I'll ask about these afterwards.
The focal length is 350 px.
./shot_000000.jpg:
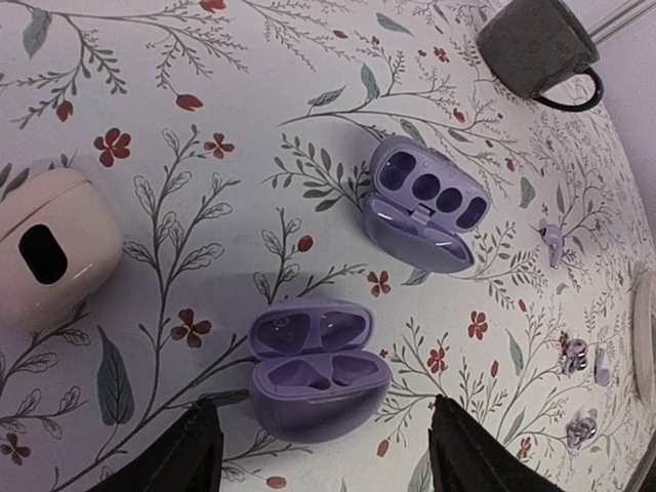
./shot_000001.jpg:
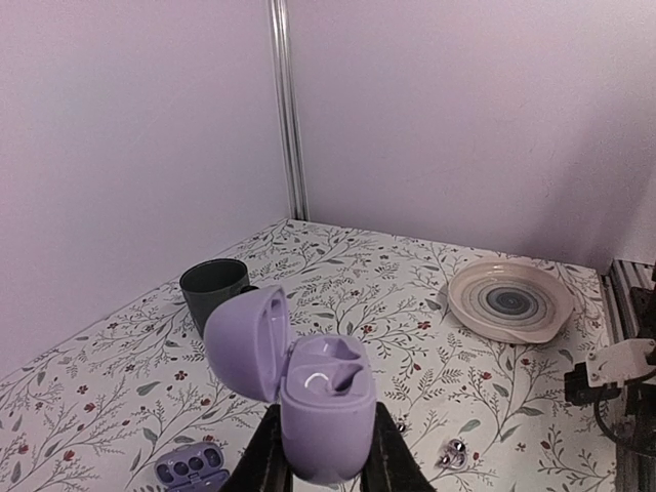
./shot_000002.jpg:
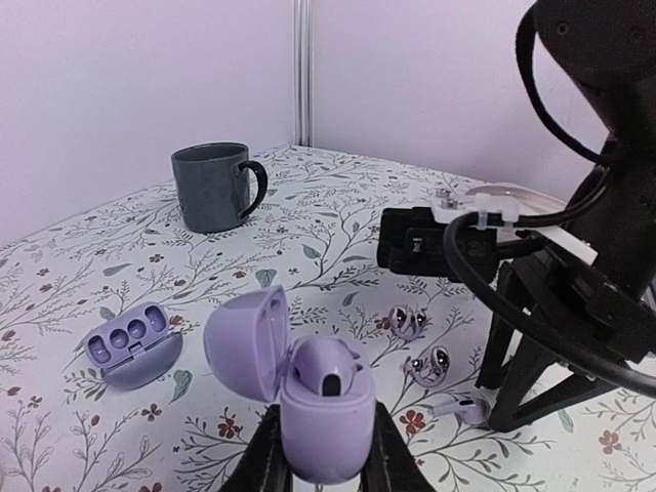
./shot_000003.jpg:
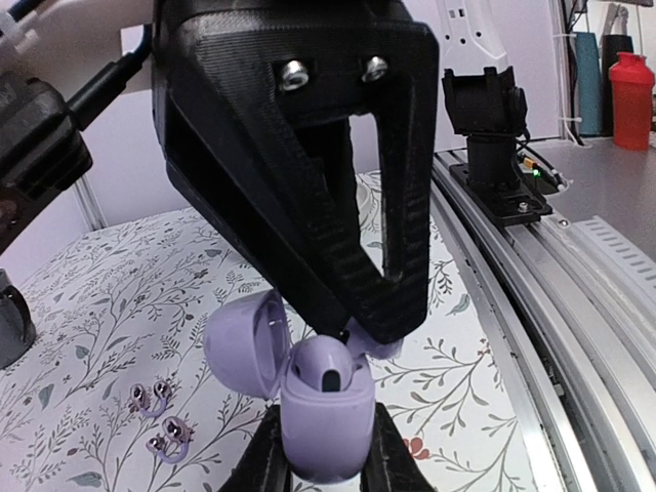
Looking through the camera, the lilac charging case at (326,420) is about 6.0 cm away.
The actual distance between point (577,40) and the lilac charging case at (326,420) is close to 72.3 cm.
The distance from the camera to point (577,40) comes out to 44.8 cm.
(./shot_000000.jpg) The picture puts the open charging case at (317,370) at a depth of 11.0 cm.
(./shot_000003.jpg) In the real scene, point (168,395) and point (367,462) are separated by 19.2 cm, point to point.
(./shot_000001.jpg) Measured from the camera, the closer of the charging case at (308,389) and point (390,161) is the charging case at (308,389).
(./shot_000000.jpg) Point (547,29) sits 20.2 cm from the camera.
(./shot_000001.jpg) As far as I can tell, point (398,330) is 43.3 cm from the camera.
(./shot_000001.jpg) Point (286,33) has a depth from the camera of 71.3 cm.
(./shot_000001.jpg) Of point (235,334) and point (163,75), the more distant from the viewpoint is point (163,75).
